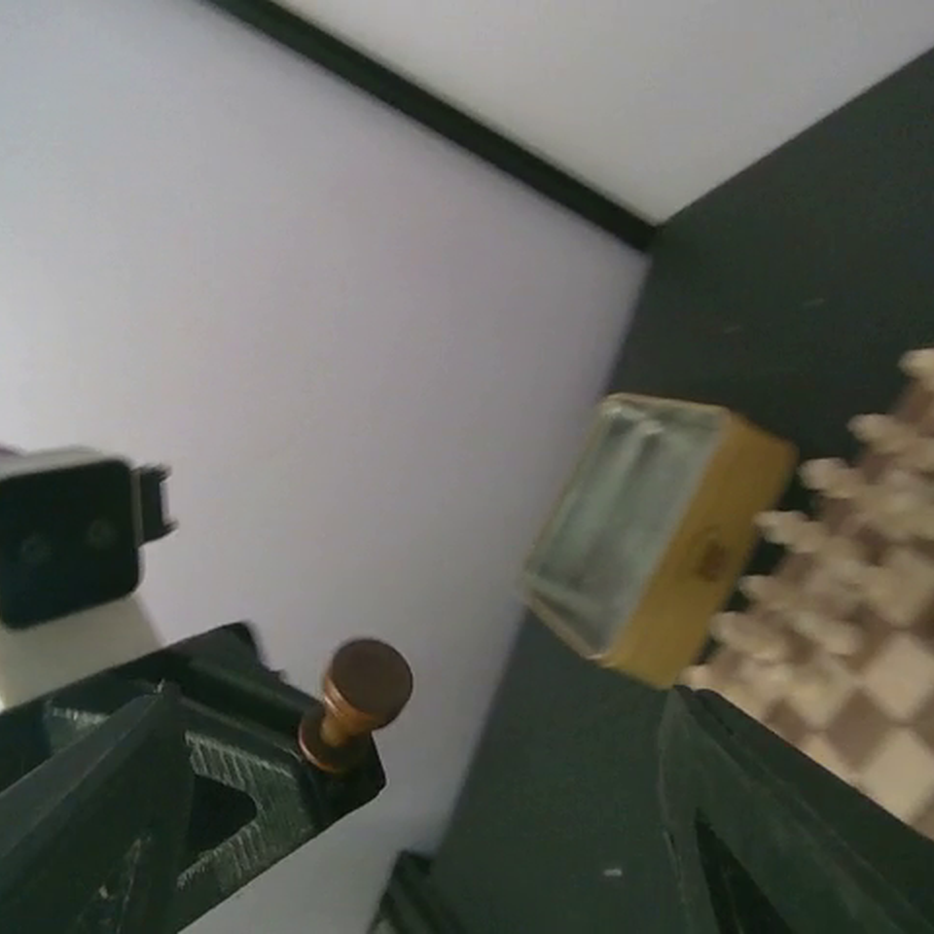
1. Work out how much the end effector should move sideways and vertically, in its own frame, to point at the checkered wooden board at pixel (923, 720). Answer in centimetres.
20.7 cm right, 15.6 cm down.
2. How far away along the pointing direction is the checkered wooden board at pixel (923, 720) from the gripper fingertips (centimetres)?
16.5 cm.
